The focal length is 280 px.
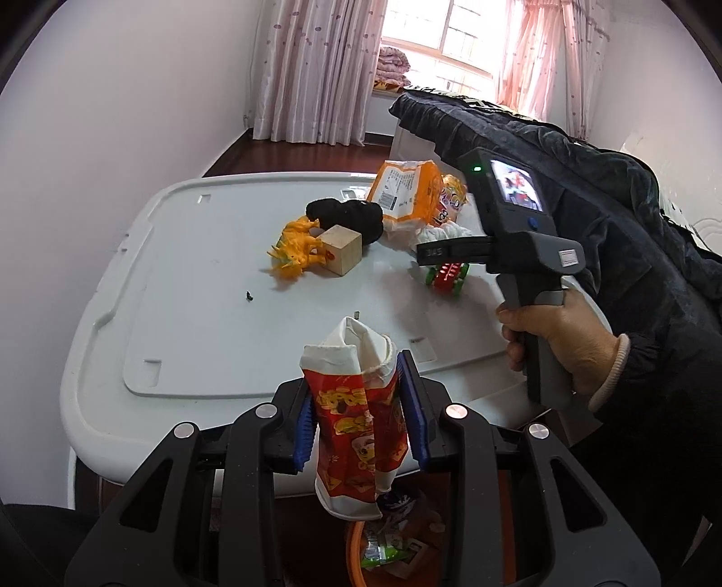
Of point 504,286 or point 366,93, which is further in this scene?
point 366,93

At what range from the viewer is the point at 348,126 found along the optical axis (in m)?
1.72

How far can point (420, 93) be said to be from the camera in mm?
1057

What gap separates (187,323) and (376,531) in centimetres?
38.2

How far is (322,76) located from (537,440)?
2.02 m

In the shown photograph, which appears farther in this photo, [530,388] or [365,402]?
[530,388]

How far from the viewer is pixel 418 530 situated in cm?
32.7

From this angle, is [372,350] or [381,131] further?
[381,131]

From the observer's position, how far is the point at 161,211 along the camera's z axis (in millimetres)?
316

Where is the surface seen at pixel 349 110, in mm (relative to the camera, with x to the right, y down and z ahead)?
(-98, -1270, 1629)

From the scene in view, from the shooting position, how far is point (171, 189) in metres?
0.35

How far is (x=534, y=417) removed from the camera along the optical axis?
201 mm

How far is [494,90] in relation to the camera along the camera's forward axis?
2.10 meters

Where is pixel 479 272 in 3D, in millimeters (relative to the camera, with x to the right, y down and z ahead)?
(146, -27, 328)

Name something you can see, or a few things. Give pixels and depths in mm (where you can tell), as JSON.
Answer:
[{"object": "small dark crumb", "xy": [248, 296], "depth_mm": 239}, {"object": "orange bin", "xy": [356, 551]}, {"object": "crumpled red snack wrapper", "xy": [356, 425], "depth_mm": 83}]

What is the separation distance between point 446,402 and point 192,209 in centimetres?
39.6

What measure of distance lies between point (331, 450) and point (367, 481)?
1.9 cm

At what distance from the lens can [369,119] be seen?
5.877ft
